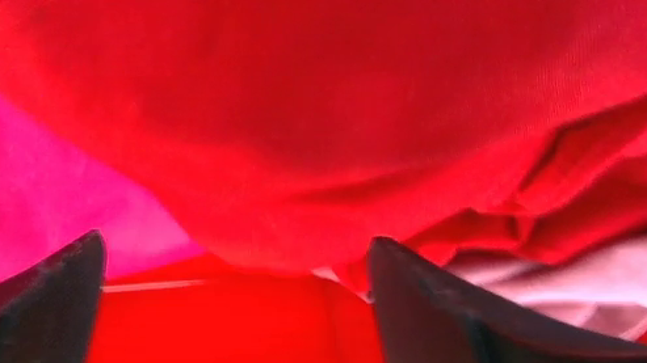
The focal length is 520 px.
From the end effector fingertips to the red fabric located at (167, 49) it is 61 mm.
